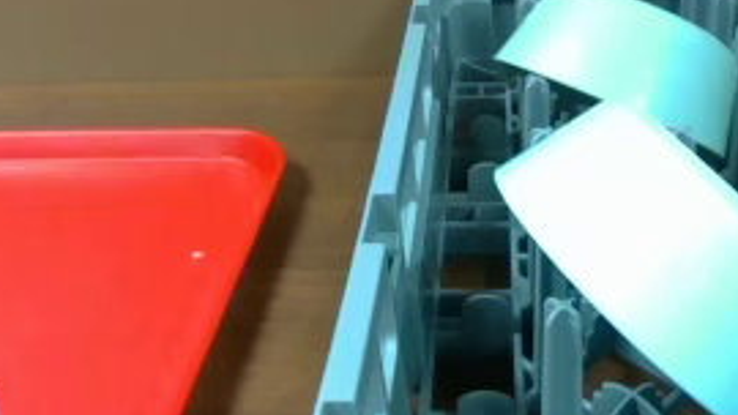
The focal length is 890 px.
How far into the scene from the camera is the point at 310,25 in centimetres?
62.7

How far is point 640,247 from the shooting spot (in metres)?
0.240

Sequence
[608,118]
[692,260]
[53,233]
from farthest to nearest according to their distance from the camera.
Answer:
[53,233], [608,118], [692,260]

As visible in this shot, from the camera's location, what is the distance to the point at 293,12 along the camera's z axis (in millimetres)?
622

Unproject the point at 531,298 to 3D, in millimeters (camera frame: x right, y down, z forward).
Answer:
(69, 38, 379)

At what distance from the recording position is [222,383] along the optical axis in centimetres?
38.2

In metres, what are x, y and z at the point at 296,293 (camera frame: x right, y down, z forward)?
(-0.033, 0.039, 0.428)

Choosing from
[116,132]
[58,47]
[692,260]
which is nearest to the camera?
[692,260]

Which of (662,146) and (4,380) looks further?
(4,380)

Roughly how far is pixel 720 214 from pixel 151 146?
38.8 centimetres

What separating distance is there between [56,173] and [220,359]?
216 millimetres

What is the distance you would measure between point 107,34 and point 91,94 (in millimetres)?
46

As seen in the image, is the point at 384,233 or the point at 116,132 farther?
the point at 116,132

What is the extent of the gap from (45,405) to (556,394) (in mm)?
218

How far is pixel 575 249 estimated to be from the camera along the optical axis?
24.6 cm

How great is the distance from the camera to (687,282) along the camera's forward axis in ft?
0.776

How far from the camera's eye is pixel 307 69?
645 mm

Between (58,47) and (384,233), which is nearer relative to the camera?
(384,233)

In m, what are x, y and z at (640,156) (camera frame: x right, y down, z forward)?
(0.078, -0.015, 0.252)

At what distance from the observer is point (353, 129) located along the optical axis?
566 mm

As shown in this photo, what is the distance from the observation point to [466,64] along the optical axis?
588 mm

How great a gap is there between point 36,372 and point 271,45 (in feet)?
1.038

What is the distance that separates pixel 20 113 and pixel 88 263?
0.227m
